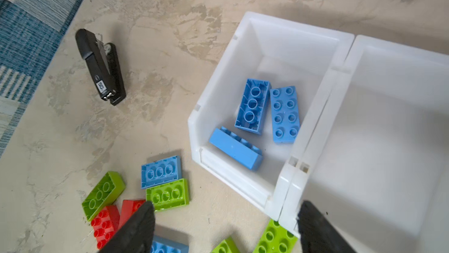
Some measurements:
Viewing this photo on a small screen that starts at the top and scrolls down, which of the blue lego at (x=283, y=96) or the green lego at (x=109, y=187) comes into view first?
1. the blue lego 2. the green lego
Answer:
1. the blue lego
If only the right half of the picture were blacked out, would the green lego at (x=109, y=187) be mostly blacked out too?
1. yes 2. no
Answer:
2. no
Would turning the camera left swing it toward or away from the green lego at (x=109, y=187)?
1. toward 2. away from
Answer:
1. toward
